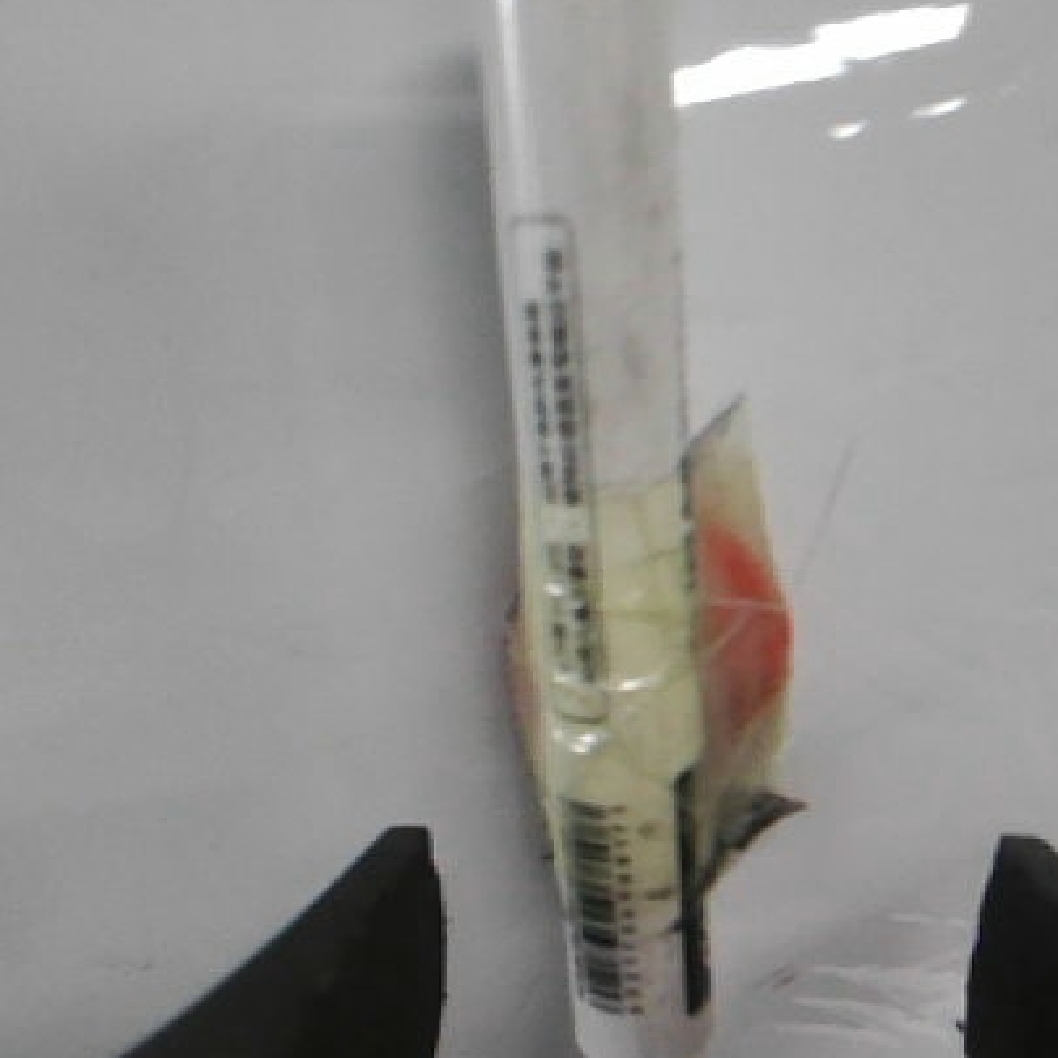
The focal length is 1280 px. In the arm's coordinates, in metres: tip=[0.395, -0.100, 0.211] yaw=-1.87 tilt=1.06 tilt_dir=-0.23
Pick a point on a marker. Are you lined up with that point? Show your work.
Marker: at (581, 105)
Going straight down, the gripper lands at: (720, 1004)
Gap right in the picture ≈ -0.007 m
Gap up in the picture ≈ 0.045 m
Picture right, in the arm's axes = (cos(yaw), sin(yaw)) = (cos(-1.87), sin(-1.87)) = (-0.295, -0.956)
Picture up, in the arm's axes = (-sin(yaw), cos(yaw)) = (0.956, -0.295)
Move = gap right × picture right + gap up × picture up = -0.007 × (-0.295, -0.956) + 0.045 × (0.956, -0.295) = (0.045, -0.007) m
New position = tip + move = (0.395, -0.100) + (0.045, -0.007) = (0.440, -0.107) m
Distance to move = √(0.045² + (-0.007)²) = 0.046 m
Lined up (within 0.02 m)? 0.046 ≥ 0.02, so no
